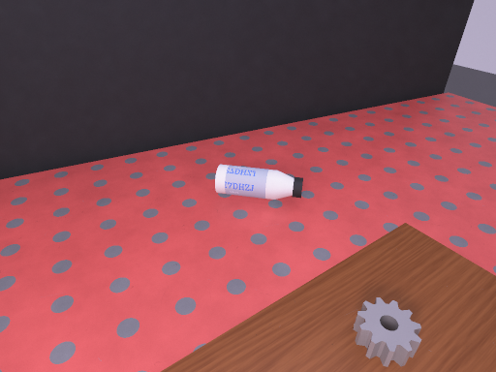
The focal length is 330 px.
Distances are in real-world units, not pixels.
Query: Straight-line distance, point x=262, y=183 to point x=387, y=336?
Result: Roughly 25.3 centimetres.
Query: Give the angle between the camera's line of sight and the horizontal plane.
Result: Roughly 33 degrees.
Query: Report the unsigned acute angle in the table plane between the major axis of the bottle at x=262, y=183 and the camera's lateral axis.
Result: Roughly 12 degrees.
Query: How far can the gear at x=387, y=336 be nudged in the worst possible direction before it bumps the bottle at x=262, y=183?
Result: Roughly 18.9 centimetres.
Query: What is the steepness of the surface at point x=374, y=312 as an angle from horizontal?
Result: Roughly 0 degrees.
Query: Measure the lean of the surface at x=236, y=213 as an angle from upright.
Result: Roughly 90 degrees.
